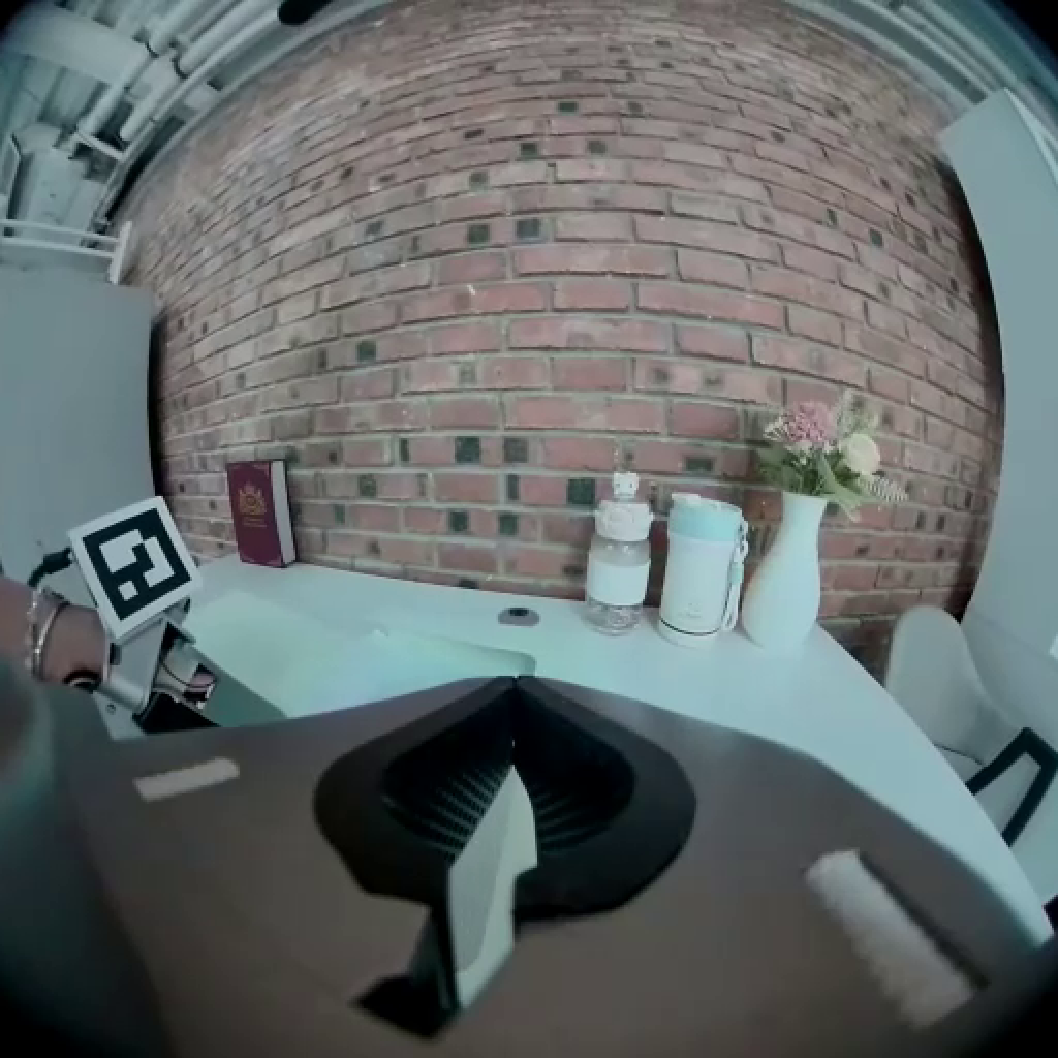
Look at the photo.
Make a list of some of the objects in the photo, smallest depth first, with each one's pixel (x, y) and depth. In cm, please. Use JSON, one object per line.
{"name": "white flower vase", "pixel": [782, 602], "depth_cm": 30.8}
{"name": "white thermos bottle", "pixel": [707, 550], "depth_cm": 31.4}
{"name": "clear glass bottle", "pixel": [618, 565], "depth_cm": 35.7}
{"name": "dark red book", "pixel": [259, 496], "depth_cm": 51.7}

